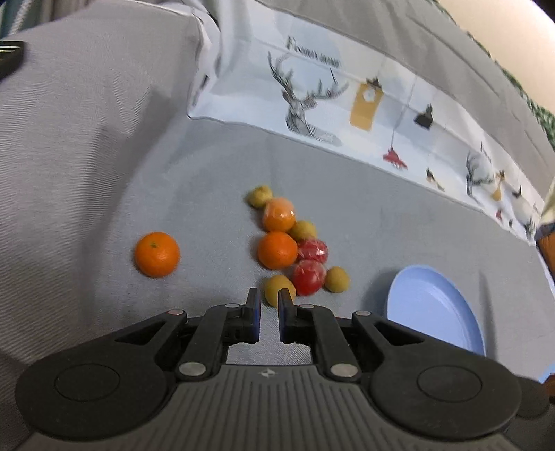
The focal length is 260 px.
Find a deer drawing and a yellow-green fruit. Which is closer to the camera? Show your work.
Deer drawing: at (295, 119), depth ≈ 49.3 cm
Yellow-green fruit: at (338, 281), depth ≈ 25.2 cm
Comparison: 25.2 < 49.3
Answer: yellow-green fruit
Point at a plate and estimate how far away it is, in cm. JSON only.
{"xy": [425, 301], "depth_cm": 29.1}
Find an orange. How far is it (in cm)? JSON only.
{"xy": [156, 251], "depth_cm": 19.1}
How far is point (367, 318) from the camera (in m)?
0.090
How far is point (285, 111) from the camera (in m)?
0.490
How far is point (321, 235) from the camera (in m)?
0.311
